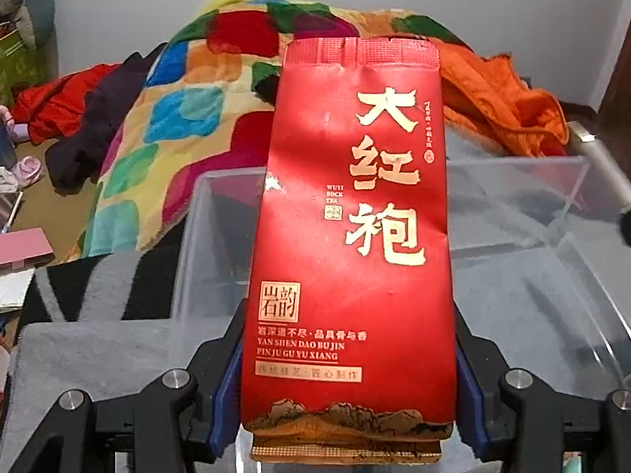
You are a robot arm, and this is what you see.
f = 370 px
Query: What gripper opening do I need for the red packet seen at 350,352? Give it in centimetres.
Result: 5.1 centimetres
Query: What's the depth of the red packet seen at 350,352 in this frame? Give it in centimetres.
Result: The depth is 8.5 centimetres.
